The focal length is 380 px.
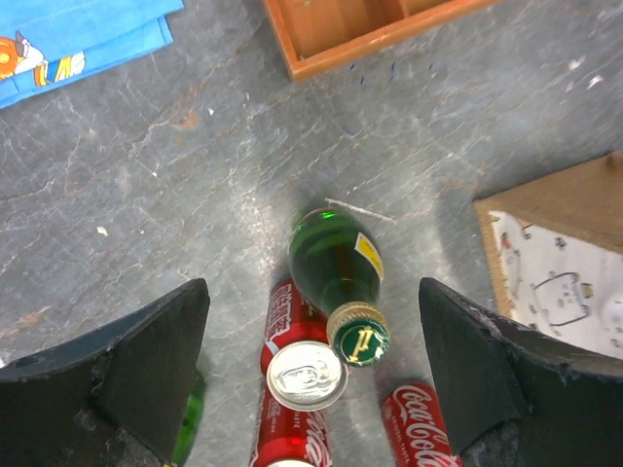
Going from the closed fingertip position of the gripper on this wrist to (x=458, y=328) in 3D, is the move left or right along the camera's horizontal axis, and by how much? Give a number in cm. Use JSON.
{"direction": "right", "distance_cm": 4.2}

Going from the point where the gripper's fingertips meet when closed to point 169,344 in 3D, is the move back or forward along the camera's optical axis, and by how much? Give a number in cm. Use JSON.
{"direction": "back", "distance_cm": 4.0}

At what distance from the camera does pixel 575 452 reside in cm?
6.2

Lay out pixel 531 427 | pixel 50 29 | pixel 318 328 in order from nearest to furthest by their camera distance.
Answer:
pixel 531 427
pixel 318 328
pixel 50 29

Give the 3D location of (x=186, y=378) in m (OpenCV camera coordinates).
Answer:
(-0.043, 0.048, 0.123)

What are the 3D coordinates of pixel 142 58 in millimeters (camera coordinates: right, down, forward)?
(-140, -140, 302)

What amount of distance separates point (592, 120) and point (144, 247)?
0.417 meters

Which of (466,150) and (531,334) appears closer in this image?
(531,334)

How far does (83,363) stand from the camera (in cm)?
7.1

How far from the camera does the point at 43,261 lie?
0.339 m

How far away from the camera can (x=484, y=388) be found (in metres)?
0.090

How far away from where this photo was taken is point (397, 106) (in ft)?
1.060

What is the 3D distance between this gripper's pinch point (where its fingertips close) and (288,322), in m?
0.124

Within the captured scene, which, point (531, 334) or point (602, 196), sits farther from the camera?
point (602, 196)

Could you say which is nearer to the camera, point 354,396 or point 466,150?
point 466,150

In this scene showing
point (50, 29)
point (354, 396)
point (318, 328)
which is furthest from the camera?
point (354, 396)

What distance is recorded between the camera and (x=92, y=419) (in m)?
0.072

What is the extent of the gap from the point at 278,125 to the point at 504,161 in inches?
8.02

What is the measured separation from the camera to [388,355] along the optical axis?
1.256 feet

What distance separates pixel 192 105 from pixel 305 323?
0.200 metres

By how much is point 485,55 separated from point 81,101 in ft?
1.106

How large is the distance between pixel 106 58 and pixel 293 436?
0.328 m

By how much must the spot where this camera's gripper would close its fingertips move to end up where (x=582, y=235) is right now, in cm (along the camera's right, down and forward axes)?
(16.7, -1.7, 8.4)

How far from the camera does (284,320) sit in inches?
10.57

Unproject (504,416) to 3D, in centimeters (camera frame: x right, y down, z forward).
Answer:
(4.0, 3.9, 8.0)

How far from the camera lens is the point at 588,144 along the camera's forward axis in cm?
34.0

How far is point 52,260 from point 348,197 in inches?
10.75
